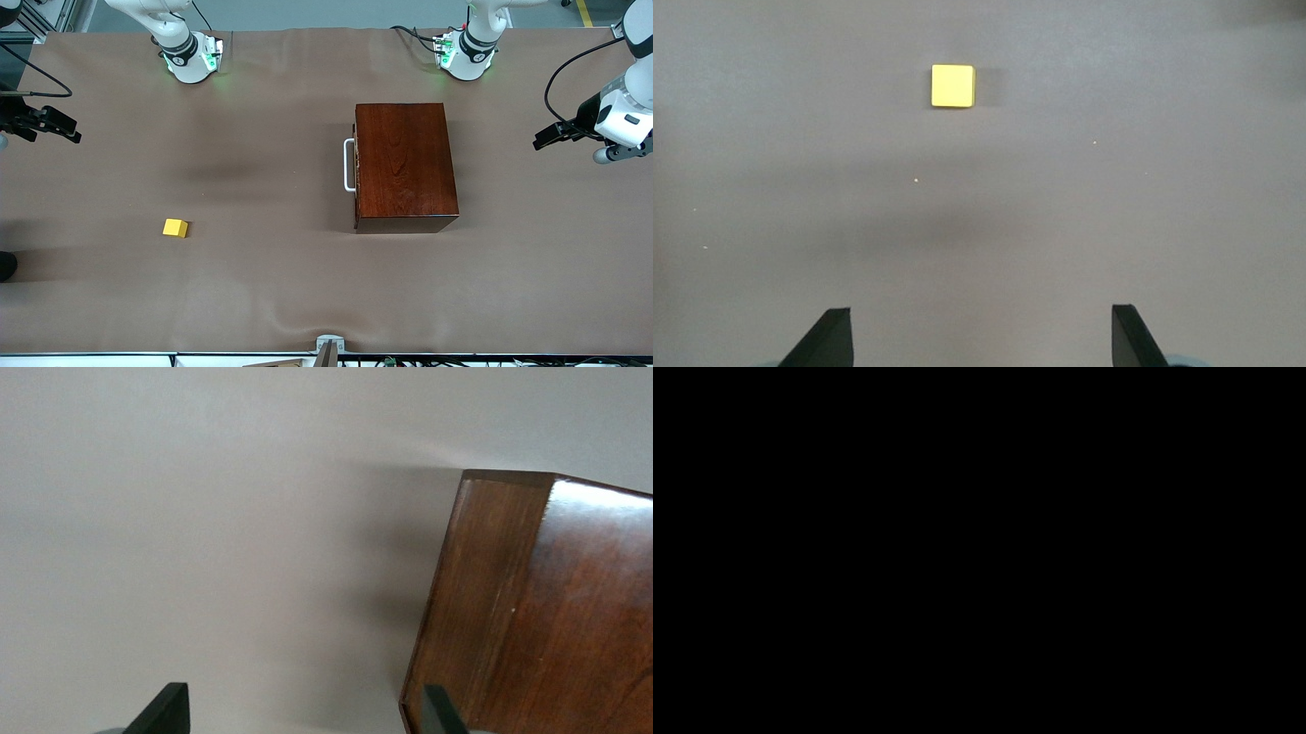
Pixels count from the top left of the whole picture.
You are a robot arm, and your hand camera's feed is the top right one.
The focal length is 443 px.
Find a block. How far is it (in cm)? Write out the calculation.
Position in the image: (953, 86)
Endpoints: (930, 86), (976, 86)
Size in pixels = 976 - 930 = 46 px
Physical size ≈ 5.7 cm
Depth = focal length × physical size / size in pixels = 443 × 5.7 / 46 = 54.9 cm
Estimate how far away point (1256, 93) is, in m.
0.581
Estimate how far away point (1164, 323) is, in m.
0.624
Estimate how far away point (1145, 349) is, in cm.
11.9
